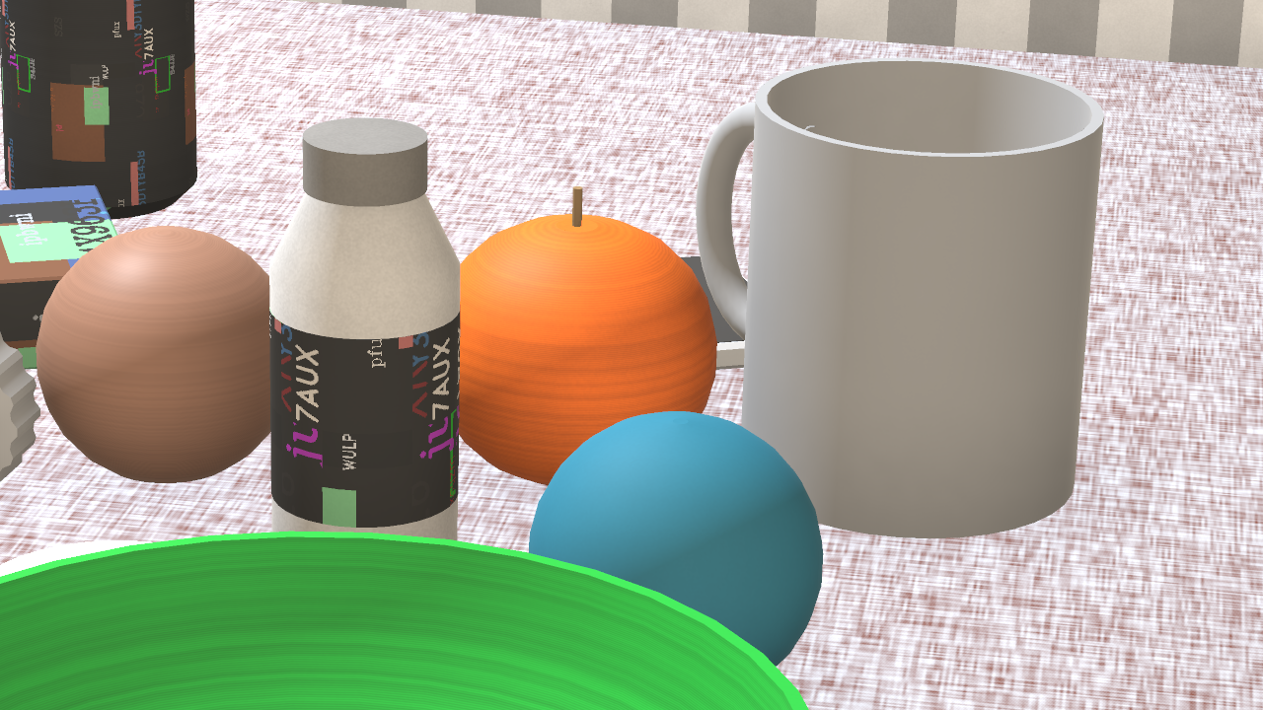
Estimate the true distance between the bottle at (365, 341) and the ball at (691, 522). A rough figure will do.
11 centimeters.
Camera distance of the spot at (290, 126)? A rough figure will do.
119 centimeters.
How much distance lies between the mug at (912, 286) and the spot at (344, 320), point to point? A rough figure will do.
14 centimeters.
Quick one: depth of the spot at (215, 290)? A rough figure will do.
85 centimeters.
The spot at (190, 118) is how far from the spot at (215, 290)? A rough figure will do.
25 centimeters.
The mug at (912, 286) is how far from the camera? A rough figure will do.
84 centimeters.
